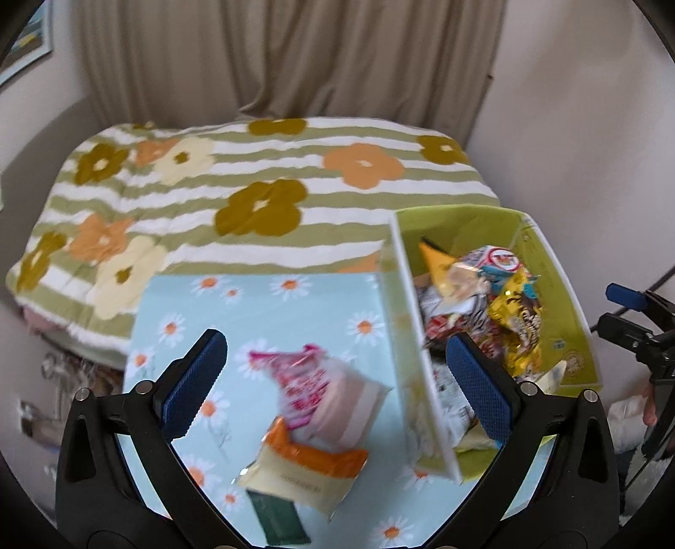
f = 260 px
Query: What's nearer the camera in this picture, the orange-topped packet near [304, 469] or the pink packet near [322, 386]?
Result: orange-topped packet
